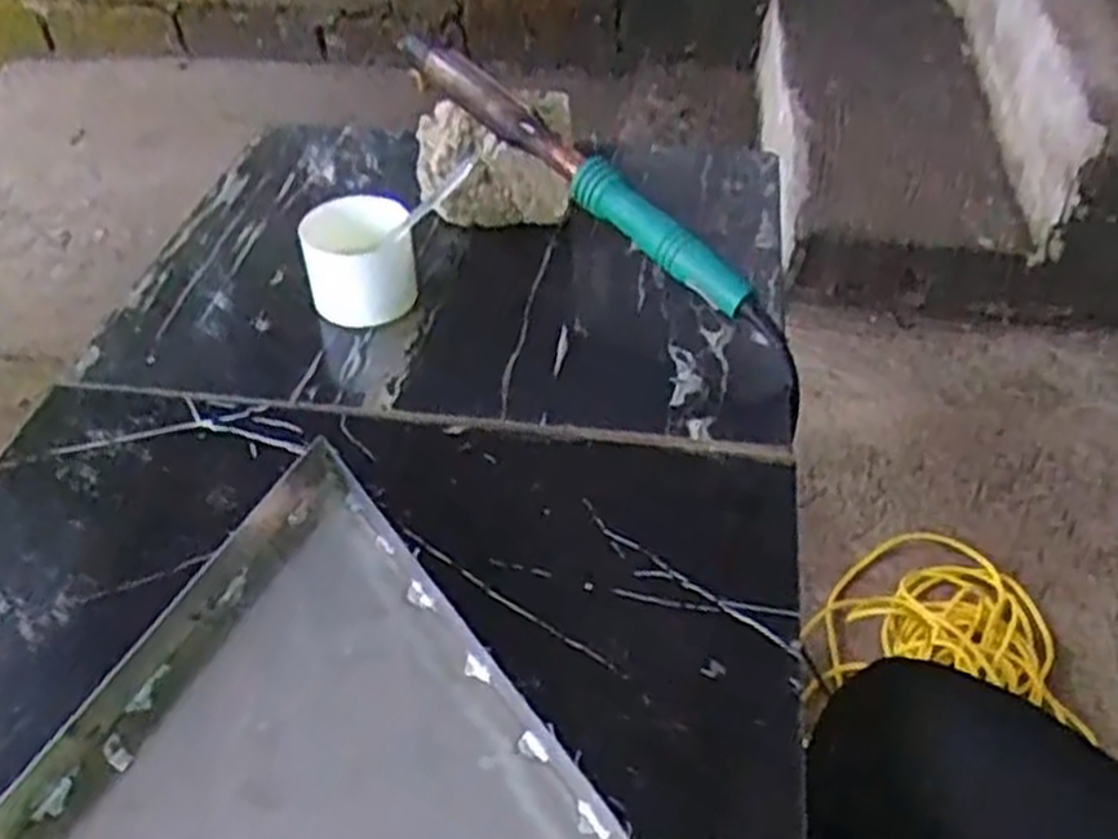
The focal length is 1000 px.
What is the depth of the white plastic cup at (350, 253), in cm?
59.5
